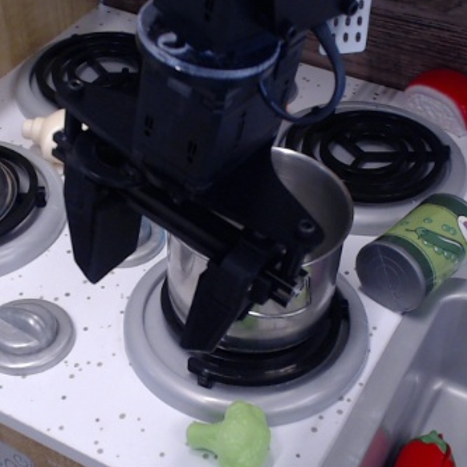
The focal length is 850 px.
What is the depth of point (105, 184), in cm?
28.4
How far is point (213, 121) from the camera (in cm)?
23.8
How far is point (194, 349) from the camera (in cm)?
29.5
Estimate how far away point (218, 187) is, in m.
0.259
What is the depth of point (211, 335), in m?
0.284
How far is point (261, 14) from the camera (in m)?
0.219
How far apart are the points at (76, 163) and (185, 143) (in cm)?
4.9
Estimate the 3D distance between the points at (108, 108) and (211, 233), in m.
0.053
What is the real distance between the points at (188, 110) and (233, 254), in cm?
4.7
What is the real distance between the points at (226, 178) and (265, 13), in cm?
5.8
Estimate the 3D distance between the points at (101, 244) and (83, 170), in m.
0.036
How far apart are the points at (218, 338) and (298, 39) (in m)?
0.099
